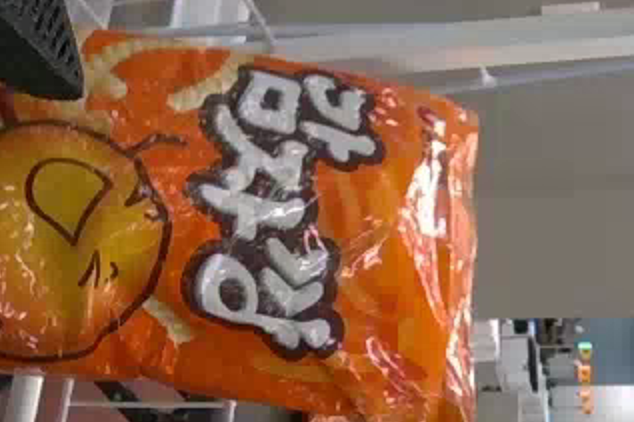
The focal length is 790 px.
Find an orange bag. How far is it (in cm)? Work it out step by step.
Position in the image: (237, 227)
Endpoints: (127, 376), (164, 42)
Span in the image = sqrt((164 - 127)**2 + (376 - 42)**2) = 336 px
True span ~ 12.3 cm
Distance from the camera = focal length * true span / span in the image = 790 * 12.3 / 336 = 28.9 cm
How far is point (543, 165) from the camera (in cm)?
150.9
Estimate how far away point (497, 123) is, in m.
1.551
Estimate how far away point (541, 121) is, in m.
1.525
